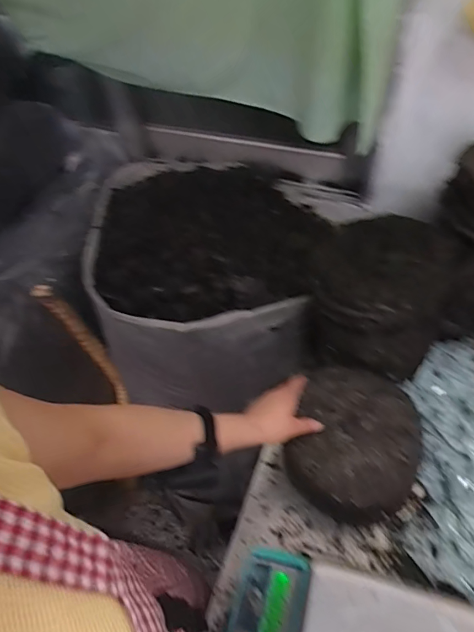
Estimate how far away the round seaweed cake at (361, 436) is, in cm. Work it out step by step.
Edges: (352, 368), (353, 525)
Physical span ~ 22.9 cm
Apparent span = sqrt((353 - 352)**2 + (525 - 368)**2) = 157 px
Focal length ~ 420 px
Depth = focal length * physical span / apparent span = 420 * 22.9 / 157 = 61.3 cm
